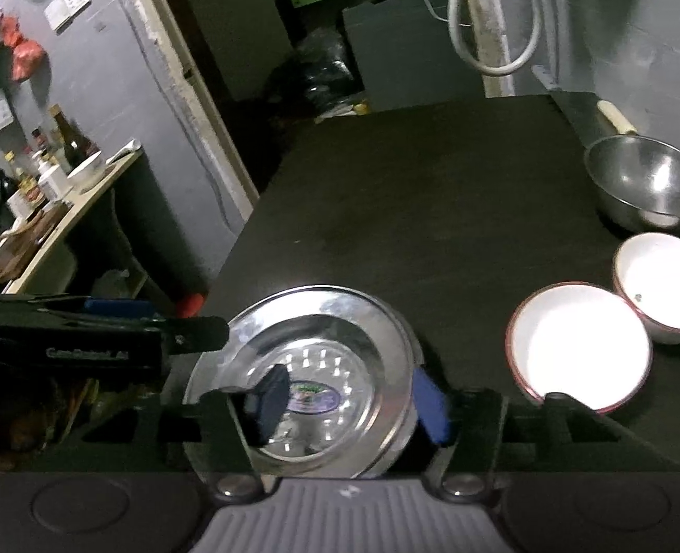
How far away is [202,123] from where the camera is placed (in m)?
0.911

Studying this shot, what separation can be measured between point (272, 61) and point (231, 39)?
0.861 feet

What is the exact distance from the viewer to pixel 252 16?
1.522 meters

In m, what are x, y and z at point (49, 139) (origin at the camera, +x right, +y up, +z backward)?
(-0.954, 0.446, -0.938)

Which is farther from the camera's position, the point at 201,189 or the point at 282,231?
the point at 201,189

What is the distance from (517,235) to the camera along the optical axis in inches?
11.78

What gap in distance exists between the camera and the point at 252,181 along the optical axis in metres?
1.096

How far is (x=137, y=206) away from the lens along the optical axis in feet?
3.670

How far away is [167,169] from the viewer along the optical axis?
1.004 metres

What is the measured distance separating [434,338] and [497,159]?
0.238m

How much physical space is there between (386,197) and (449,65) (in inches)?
33.48

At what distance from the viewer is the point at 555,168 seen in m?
0.346

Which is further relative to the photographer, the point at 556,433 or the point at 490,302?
the point at 490,302

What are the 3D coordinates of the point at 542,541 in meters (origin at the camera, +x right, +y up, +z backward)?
(0.027, -0.036, -0.038)

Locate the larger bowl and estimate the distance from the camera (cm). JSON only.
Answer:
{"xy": [581, 345], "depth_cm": 18.8}

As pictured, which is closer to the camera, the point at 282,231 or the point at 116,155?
the point at 282,231

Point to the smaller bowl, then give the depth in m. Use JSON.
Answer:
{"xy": [669, 288], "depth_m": 0.184}

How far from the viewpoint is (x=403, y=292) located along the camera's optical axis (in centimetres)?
29.6

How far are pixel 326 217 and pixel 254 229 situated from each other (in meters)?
0.089
